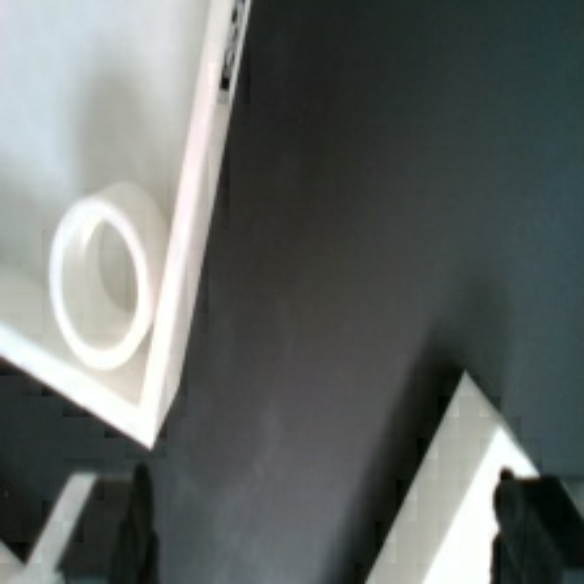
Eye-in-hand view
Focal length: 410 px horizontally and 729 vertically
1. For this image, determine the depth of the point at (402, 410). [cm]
The camera is 17.2 cm from the point at (402, 410).
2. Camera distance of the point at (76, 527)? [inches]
2.8 in, roughly.
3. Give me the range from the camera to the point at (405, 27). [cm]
Roughly 15.2 cm from the viewpoint.
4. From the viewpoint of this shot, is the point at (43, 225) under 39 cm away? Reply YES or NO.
YES.
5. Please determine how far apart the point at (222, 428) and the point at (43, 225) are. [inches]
I'd say 3.2 in.
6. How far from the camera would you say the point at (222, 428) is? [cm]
Estimated at 17.2 cm.
